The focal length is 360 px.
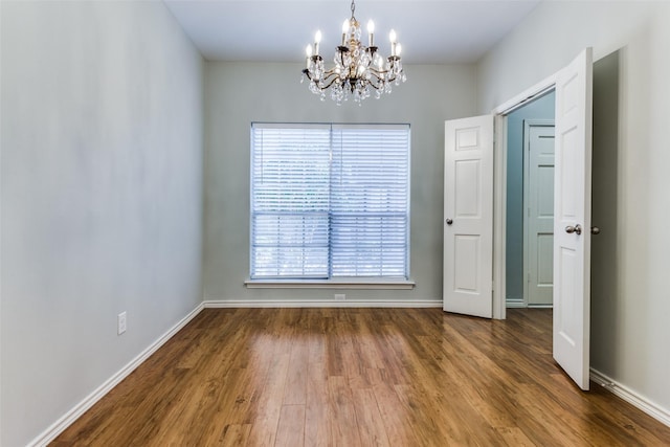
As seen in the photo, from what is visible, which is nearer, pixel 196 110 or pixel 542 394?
pixel 542 394

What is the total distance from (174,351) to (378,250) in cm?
234

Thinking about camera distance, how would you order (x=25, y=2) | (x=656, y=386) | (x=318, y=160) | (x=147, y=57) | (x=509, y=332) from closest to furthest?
(x=25, y=2)
(x=656, y=386)
(x=147, y=57)
(x=509, y=332)
(x=318, y=160)

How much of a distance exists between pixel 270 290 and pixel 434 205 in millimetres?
2121

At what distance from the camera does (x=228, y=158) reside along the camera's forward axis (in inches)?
159

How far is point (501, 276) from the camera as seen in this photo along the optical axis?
3.61 meters

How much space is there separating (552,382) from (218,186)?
3.52 metres

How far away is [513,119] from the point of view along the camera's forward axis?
4133mm

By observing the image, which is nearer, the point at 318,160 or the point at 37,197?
the point at 37,197

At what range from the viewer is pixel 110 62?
215cm

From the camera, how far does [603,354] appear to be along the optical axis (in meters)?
2.24

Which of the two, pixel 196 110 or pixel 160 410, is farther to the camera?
pixel 196 110

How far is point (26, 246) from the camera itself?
4.97ft

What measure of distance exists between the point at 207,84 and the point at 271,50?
86 cm

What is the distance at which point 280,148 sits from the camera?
4.08m

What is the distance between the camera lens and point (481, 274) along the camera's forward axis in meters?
3.66

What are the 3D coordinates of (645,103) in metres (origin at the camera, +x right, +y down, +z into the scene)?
(1.71, -0.67, 1.98)

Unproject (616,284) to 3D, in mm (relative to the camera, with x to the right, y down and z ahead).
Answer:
(1694, 366, 2156)

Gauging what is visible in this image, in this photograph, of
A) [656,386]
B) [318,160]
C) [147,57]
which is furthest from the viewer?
[318,160]

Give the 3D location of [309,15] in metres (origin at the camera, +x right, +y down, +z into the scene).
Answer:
(-0.22, -1.78, 3.06)

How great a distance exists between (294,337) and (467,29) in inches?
126

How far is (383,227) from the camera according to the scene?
4156 mm

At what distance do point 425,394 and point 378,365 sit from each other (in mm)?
452
